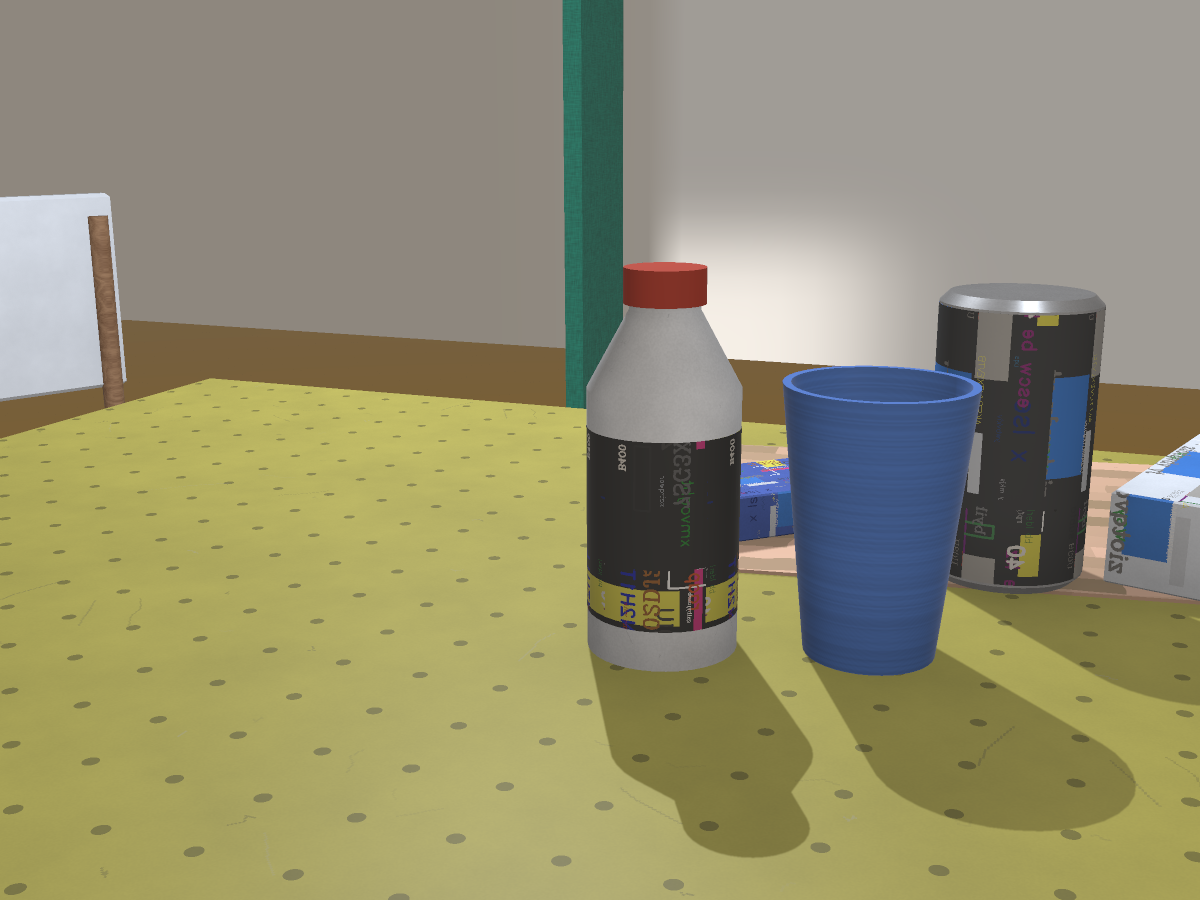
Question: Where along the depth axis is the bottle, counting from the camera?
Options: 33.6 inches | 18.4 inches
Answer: 18.4 inches

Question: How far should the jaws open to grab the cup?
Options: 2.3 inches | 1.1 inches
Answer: 2.3 inches

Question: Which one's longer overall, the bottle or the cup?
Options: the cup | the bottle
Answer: the bottle

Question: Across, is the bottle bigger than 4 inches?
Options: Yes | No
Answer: No

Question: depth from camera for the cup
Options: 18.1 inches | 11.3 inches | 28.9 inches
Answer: 18.1 inches

